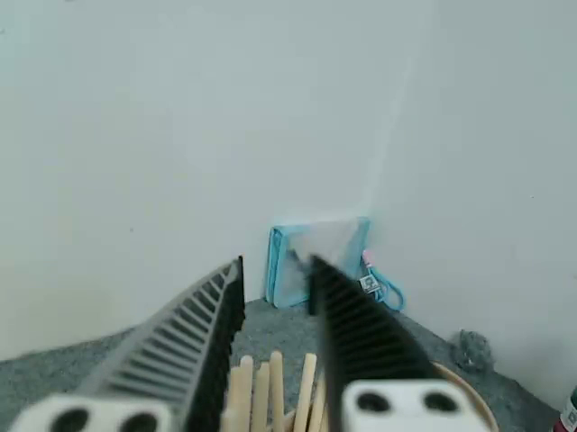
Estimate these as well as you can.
Please tell me the depth of pixel (192, 304) as seen from the camera. Close to 10.2 cm.
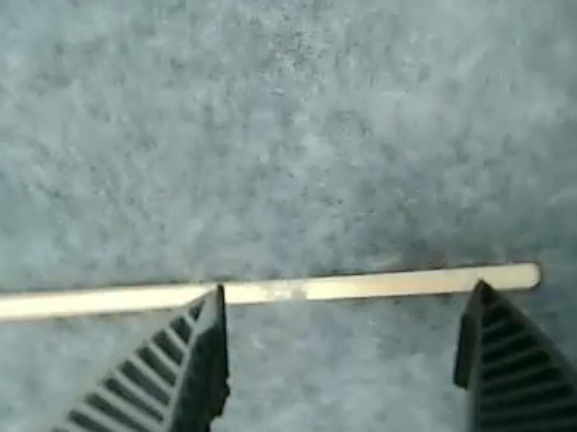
Please tell me the depth of the lone chopstick located at (33, 303) as seen from the camera. Close to 18.7 cm.
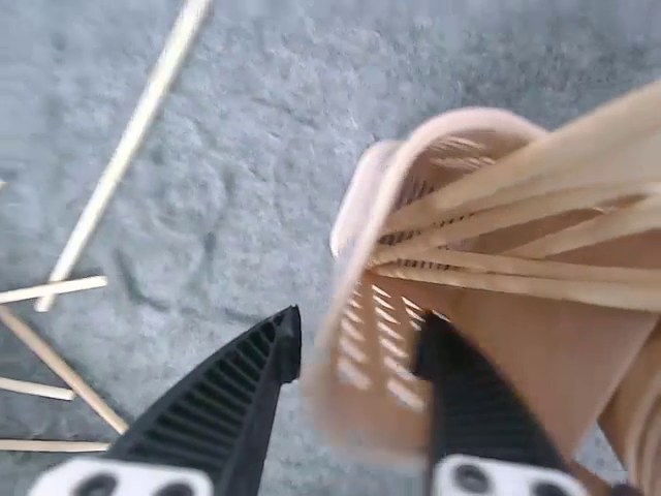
Please tell me the depth of the long chopstick located at (125, 154) as seen from the camera. Close to 24.5 cm.
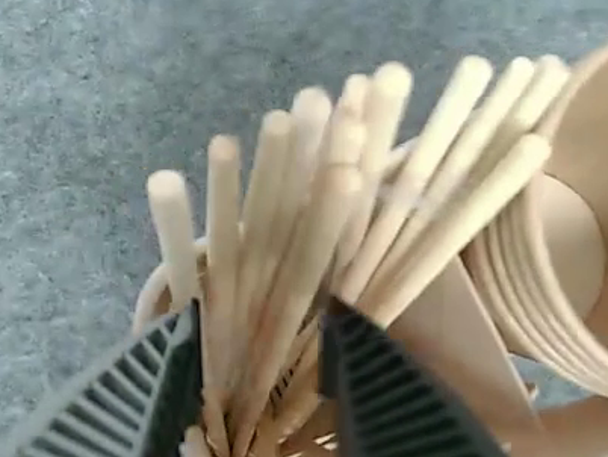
Please tell me the depth of pixel (97, 153) as seen from the camera. Close to 28.6 cm.
